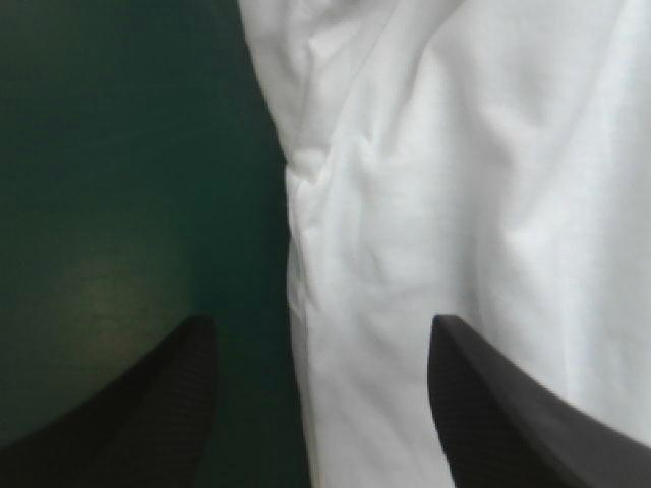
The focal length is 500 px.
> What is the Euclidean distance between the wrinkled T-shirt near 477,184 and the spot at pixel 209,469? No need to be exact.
114 millimeters
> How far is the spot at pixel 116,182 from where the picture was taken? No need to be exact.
145 millimeters
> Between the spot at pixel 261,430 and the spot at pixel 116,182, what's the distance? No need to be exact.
84 millimeters
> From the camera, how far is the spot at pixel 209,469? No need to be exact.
150 millimeters
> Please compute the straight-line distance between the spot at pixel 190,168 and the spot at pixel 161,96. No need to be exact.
22 millimeters
